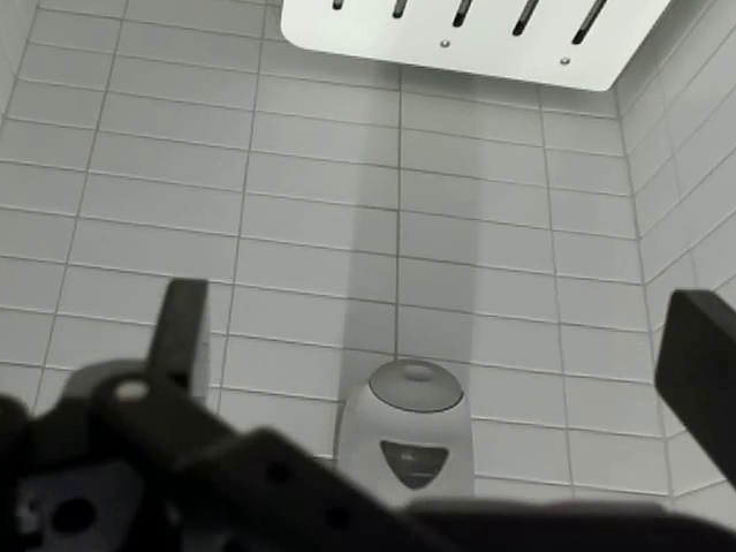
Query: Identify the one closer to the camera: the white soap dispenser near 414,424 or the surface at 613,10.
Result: the white soap dispenser near 414,424
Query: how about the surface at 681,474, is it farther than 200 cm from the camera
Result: no
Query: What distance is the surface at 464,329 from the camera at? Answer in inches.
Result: 45.0 in
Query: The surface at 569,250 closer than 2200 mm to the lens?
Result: yes
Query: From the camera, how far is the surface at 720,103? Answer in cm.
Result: 107.7 cm
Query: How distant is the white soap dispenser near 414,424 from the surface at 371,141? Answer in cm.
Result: 50.8 cm
